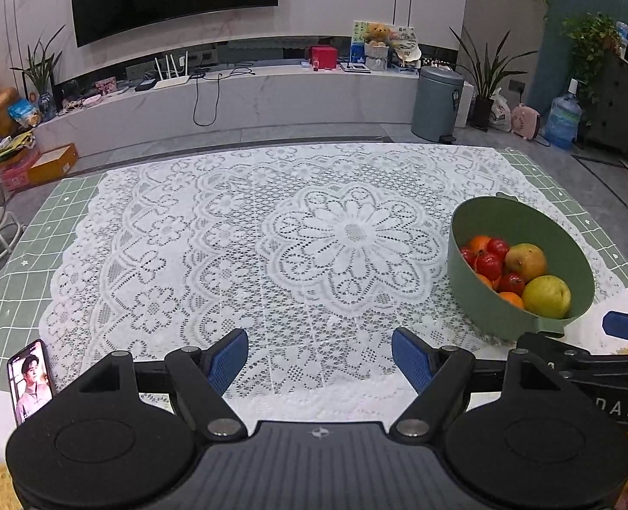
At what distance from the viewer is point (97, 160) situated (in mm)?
1507

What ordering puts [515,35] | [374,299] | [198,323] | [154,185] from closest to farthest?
[198,323] → [374,299] → [154,185] → [515,35]

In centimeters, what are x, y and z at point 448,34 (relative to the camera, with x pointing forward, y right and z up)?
(160.0, 87.2, 144.8)

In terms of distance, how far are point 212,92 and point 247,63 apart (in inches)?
14.21

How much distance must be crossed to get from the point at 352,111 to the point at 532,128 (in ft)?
4.424

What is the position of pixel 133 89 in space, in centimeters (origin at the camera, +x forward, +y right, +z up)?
(148.5, -106.6, 97.2)

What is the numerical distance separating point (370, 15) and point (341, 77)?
50.2cm

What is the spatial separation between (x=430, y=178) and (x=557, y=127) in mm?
2245

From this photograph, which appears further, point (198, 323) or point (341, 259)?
point (341, 259)

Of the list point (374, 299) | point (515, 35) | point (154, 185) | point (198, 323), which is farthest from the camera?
point (515, 35)

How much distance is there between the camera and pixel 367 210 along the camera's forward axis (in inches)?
18.54

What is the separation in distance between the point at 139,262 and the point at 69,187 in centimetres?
37.4

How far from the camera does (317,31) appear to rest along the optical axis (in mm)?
1558

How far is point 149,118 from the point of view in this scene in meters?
1.514

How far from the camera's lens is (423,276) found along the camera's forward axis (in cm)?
38.0

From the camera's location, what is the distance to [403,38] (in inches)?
62.16

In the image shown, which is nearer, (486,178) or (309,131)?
(486,178)

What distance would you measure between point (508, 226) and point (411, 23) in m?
1.863

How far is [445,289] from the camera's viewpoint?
14.40 inches

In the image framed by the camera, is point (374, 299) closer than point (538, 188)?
Yes

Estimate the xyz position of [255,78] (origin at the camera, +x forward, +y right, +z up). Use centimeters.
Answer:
(148.9, -31.2, 93.1)

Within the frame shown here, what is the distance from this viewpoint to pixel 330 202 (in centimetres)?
48.2

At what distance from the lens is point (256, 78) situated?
1493 millimetres
